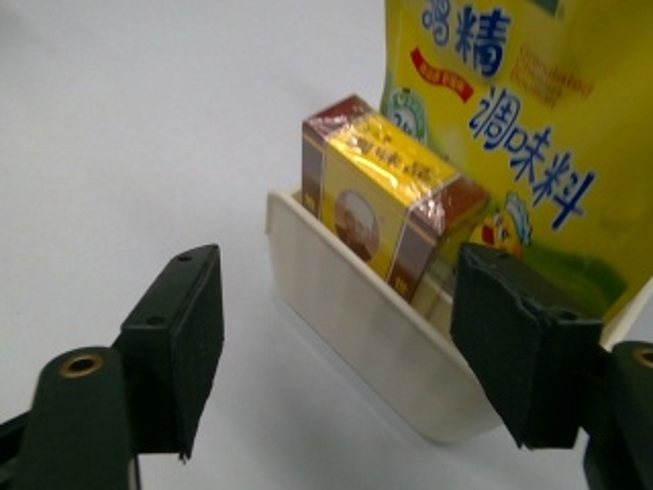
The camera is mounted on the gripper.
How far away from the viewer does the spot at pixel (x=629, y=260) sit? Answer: The spot at pixel (x=629, y=260) sits about 11.8 cm away.
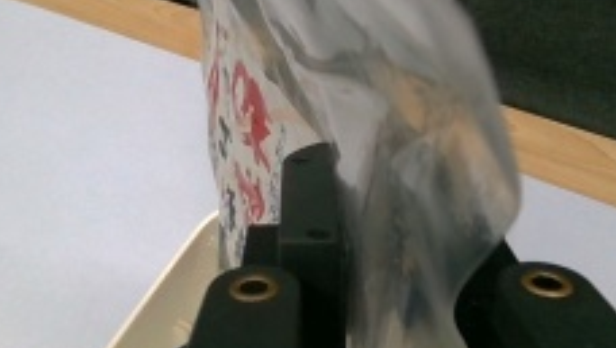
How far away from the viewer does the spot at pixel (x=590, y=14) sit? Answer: The spot at pixel (x=590, y=14) sits about 156.4 cm away.
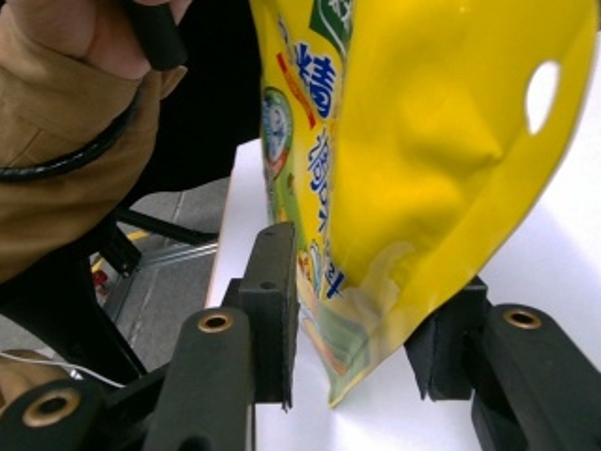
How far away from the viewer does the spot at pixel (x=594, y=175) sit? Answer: The spot at pixel (x=594, y=175) sits about 24.6 cm away.
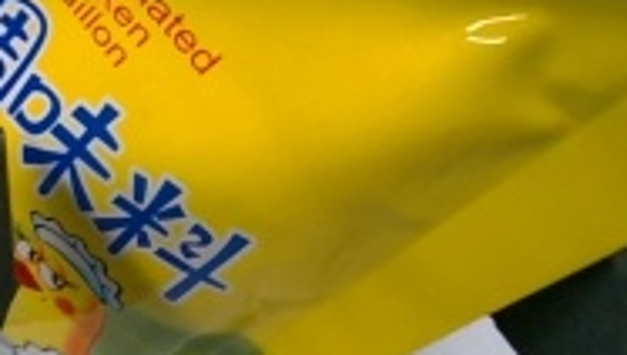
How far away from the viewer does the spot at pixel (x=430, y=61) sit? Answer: The spot at pixel (x=430, y=61) sits about 8.6 cm away.
